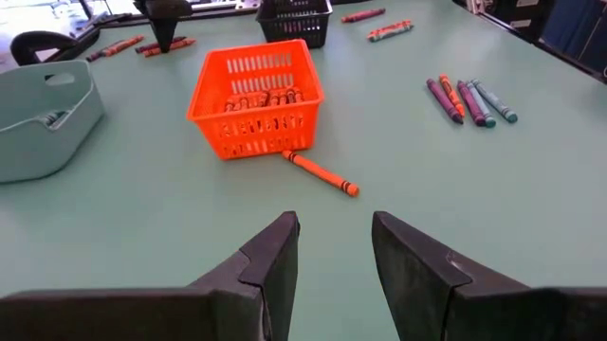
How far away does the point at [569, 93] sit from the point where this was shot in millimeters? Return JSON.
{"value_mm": 416}

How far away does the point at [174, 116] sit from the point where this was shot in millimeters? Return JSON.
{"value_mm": 449}

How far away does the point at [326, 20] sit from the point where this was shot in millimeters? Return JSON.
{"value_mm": 499}

